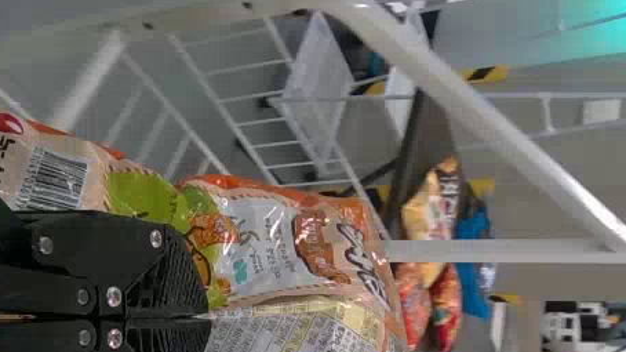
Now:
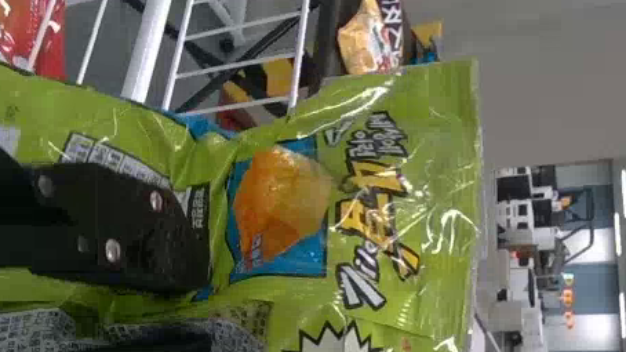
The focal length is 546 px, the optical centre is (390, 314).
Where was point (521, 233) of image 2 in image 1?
[566, 346]
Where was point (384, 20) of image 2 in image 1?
[442, 192]
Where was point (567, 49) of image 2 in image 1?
hidden
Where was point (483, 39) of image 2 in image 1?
[529, 196]
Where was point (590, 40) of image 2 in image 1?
[624, 206]
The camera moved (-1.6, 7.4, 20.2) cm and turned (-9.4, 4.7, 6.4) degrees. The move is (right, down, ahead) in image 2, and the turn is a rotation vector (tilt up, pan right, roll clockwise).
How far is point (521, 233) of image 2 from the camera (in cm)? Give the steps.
Match in image 1: (566, 346)
Lens distortion: small
Corrected for the turn = (566, 346) rotated by (9.4, -4.7, -6.4) degrees = (516, 240)
Disparity in y = 240 - 233 = 7 px, too small to triangulate
Estimated depth: about 758.1 cm
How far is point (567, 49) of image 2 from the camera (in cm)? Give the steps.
Match in image 1: hidden, so can't triangulate
Estimated depth: about 164.7 cm
